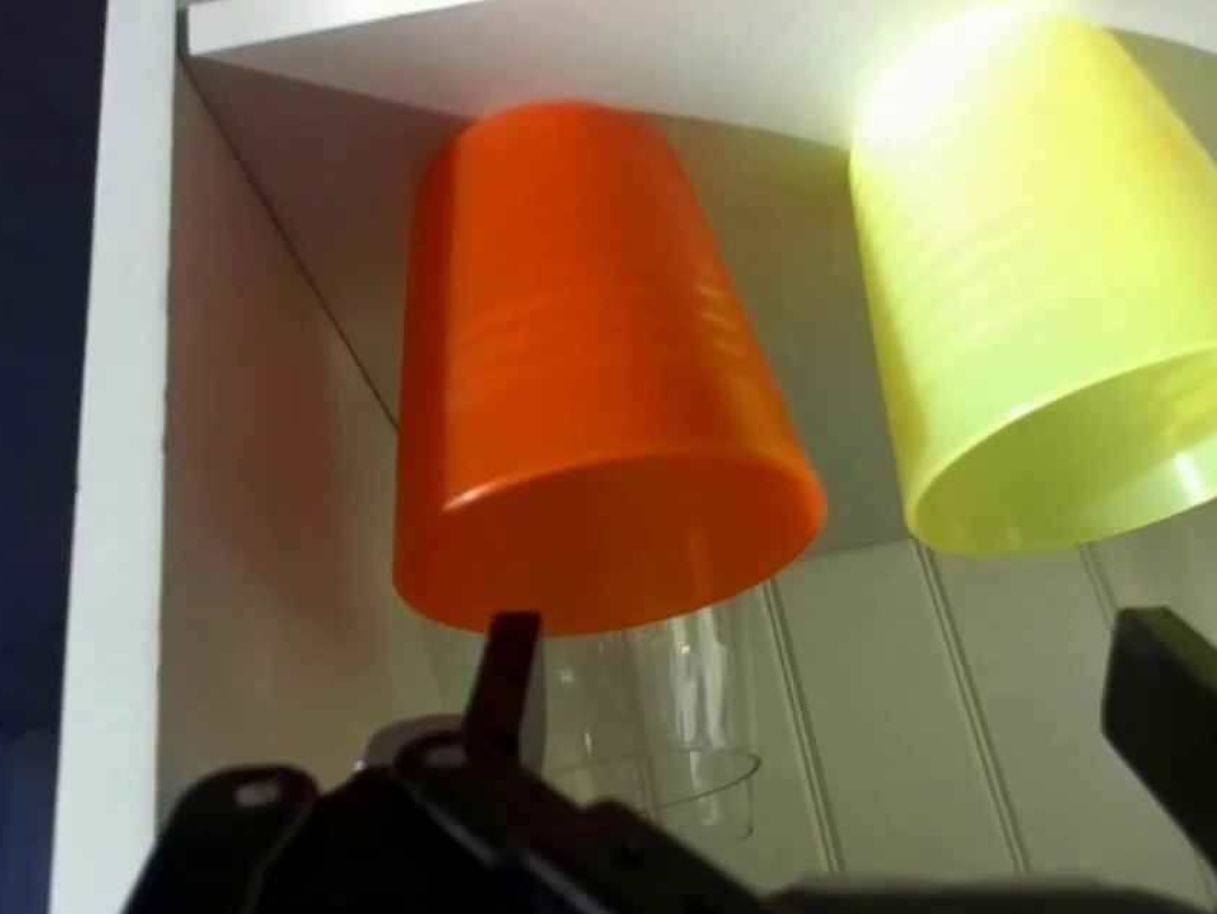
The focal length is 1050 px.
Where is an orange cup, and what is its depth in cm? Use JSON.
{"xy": [592, 317], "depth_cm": 16.7}
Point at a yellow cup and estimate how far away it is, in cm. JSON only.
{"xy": [1080, 271], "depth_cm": 16.8}
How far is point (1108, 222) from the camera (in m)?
0.171
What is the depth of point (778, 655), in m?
0.421
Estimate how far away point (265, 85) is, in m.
0.186
